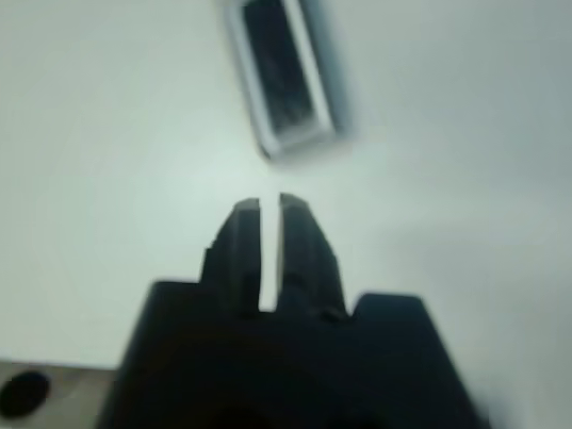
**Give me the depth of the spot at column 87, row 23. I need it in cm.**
27.3 centimetres

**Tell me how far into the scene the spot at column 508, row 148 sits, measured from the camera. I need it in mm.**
172 millimetres

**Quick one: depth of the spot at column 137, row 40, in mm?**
255 millimetres

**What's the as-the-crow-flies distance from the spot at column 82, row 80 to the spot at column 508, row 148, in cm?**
33.4 centimetres

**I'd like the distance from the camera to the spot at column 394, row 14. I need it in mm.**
187 millimetres

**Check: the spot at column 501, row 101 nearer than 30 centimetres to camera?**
yep

